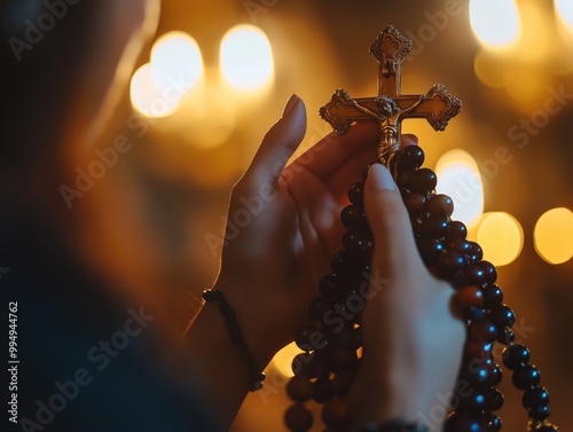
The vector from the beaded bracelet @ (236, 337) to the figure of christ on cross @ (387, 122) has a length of 0.128 meters.
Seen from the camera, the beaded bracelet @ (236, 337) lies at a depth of 0.501 meters.
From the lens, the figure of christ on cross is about 0.486 meters away.
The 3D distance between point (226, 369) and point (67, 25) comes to 0.212 meters.
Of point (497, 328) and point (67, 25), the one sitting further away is point (67, 25).
